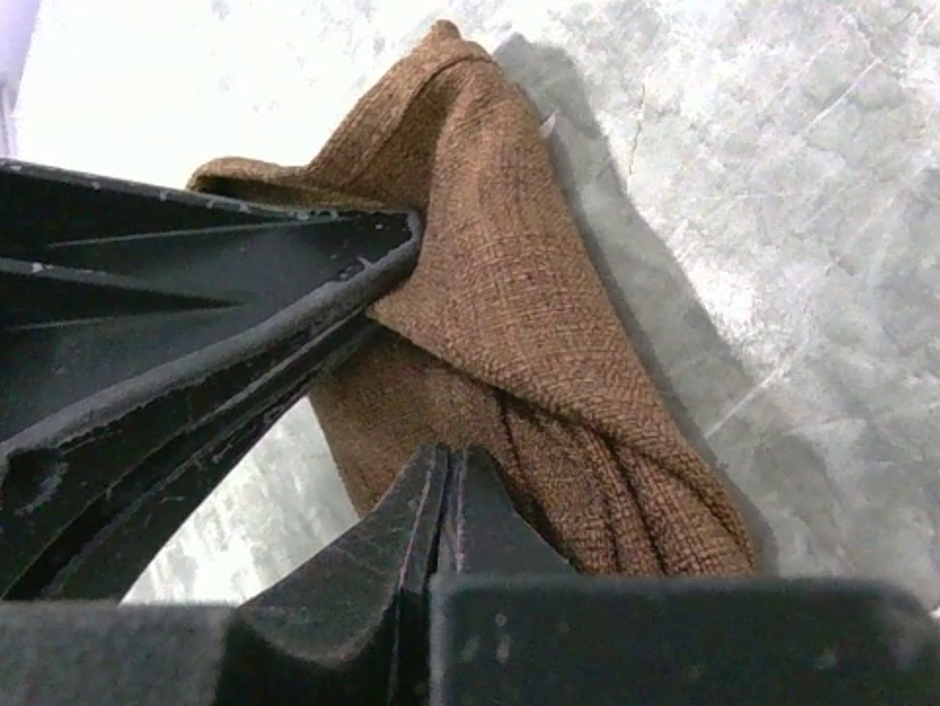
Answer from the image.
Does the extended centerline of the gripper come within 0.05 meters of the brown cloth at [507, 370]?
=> yep
